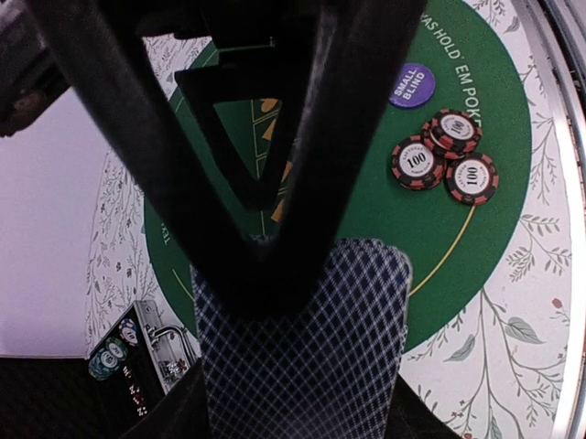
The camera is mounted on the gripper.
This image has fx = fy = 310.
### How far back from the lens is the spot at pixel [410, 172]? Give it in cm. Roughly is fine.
approx. 22 cm

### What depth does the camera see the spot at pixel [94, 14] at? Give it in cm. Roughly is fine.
approx. 3 cm

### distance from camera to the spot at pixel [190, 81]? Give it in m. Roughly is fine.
approx. 0.13 m

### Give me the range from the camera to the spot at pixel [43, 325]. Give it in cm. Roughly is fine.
approx. 43 cm

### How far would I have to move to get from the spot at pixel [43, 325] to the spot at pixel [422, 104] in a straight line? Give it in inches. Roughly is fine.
approx. 26 in

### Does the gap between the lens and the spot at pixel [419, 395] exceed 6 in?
yes

